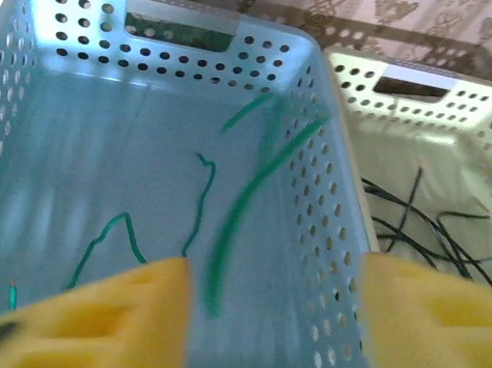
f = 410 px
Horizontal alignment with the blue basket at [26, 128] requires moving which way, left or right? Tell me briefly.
Left, as far as I can tell.

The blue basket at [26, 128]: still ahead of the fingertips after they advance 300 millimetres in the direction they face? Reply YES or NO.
NO

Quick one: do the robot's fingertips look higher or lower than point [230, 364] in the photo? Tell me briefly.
The robot's fingertips are higher in the photo.

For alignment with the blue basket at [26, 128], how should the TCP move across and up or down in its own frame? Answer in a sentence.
It's 168 millimetres left and 48 millimetres down in the gripper's frame.

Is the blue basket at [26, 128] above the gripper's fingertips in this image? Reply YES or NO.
YES.

